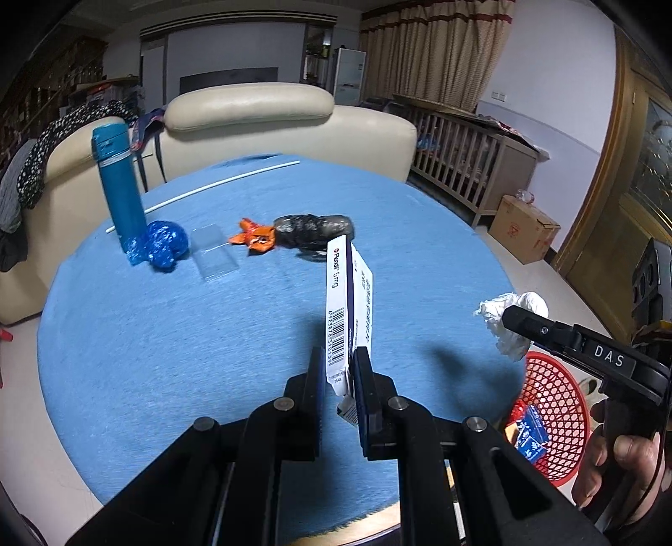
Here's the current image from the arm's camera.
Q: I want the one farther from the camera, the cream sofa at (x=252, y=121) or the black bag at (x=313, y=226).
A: Looks like the cream sofa.
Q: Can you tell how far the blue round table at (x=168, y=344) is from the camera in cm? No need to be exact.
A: Approximately 23 centimetres.
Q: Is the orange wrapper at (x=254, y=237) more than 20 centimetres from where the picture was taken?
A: Yes.
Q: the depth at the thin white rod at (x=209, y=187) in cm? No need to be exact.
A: The depth is 53 centimetres.
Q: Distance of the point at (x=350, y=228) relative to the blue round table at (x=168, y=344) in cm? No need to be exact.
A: ~28 centimetres
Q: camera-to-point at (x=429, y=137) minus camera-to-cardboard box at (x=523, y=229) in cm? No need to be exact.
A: Just about 40 centimetres.
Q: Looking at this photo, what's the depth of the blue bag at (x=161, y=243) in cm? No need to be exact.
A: About 28 centimetres from the camera.
